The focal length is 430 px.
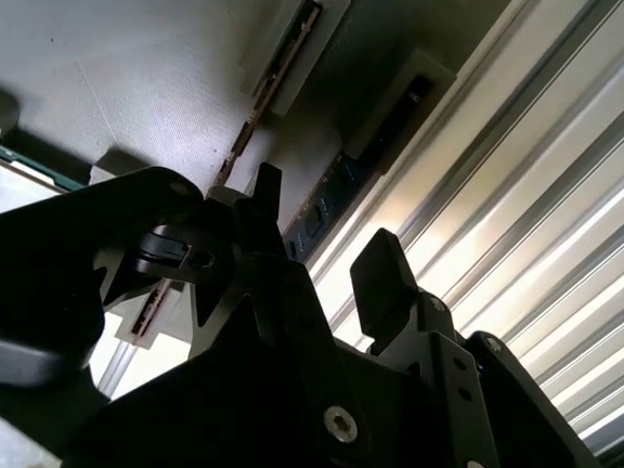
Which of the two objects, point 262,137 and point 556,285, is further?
point 556,285

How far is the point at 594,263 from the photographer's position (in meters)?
0.189

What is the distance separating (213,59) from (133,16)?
26mm

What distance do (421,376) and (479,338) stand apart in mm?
32

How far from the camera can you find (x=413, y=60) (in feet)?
0.386

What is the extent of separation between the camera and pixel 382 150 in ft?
0.419

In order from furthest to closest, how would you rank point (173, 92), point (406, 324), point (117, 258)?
point (173, 92) > point (406, 324) > point (117, 258)

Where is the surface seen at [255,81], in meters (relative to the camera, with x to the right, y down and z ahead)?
(-0.016, -0.043, 0.119)

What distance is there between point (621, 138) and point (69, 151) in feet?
0.657

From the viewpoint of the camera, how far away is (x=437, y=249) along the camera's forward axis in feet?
0.600

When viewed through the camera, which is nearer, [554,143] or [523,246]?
[554,143]

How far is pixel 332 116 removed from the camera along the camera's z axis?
146 mm

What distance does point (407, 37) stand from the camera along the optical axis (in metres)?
0.135

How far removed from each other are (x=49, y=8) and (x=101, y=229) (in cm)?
8.5

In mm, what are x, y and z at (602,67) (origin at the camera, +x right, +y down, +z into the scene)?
(99, -56, 145)

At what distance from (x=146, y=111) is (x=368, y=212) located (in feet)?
0.295

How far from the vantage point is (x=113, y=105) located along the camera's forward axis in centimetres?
14.1

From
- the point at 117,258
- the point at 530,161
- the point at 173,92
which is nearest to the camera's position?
the point at 117,258

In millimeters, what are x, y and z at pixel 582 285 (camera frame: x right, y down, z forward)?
(123, 23, 196)

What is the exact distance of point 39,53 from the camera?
13.2 cm

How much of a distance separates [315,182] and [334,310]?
2.68 inches

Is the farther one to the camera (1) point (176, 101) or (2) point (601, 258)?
(2) point (601, 258)

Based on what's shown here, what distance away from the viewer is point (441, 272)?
18.9 centimetres
